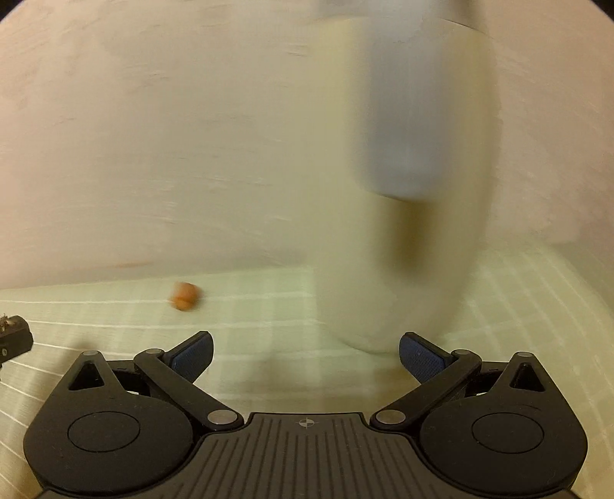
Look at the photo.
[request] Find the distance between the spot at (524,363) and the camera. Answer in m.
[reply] 0.070 m
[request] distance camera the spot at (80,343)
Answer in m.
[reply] 0.223 m
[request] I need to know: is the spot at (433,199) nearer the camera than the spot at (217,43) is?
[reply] yes
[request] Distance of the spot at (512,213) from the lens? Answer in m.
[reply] 0.291 m
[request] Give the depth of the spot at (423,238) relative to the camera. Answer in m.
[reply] 0.143 m
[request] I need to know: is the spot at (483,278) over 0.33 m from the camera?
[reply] no
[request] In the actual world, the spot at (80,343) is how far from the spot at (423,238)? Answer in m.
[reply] 0.319 m
